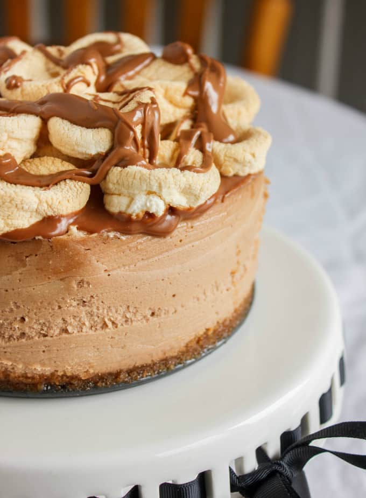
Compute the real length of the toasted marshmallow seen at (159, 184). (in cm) Approximately 4.0 centimetres.
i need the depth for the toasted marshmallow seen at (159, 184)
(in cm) Looks like 35.7 centimetres.
